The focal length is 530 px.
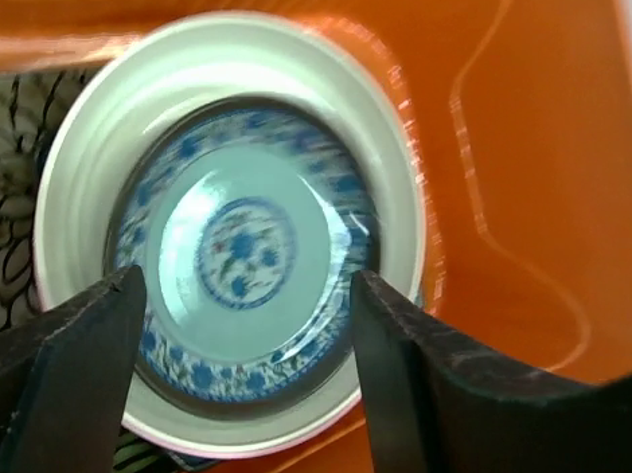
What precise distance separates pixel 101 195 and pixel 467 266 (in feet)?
0.858

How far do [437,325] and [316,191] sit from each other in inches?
6.81

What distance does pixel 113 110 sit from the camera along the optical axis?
212mm

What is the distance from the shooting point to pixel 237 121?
9.36 inches

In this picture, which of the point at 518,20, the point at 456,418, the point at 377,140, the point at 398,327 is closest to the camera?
the point at 456,418

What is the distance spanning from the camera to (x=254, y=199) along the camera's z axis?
25.2 cm

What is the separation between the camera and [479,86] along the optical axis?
1.117ft

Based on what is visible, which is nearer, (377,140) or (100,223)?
(100,223)

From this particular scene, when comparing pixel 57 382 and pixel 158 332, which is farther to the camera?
pixel 158 332

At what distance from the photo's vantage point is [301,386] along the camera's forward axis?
264 mm

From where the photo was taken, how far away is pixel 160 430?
21.6cm

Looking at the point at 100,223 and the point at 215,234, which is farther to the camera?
the point at 215,234

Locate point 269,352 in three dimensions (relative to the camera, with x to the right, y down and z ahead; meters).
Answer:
(-0.023, 0.057, 0.262)

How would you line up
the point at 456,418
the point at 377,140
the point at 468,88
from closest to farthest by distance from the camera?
the point at 456,418 → the point at 377,140 → the point at 468,88

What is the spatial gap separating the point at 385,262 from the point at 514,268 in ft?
0.353

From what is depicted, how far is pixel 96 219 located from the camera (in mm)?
208

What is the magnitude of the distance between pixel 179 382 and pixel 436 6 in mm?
261

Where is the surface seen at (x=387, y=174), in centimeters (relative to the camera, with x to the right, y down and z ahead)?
(3.9, -3.4, 29.3)

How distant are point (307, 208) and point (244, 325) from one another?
6.6 cm

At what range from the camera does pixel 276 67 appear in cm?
26.0

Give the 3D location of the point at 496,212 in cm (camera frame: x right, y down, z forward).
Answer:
(11.8, -1.6, 35.8)

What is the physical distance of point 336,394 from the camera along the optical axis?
0.270 m

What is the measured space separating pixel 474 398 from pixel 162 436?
0.184m
